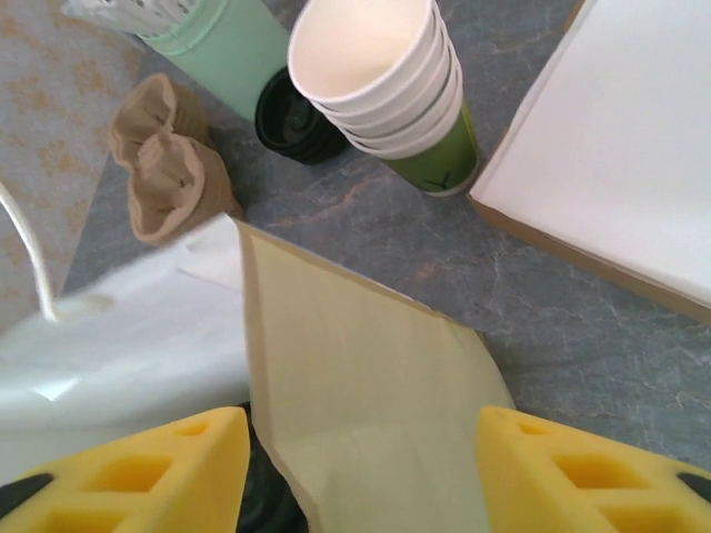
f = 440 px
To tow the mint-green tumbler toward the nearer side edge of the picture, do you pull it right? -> no
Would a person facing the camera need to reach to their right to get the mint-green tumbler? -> yes
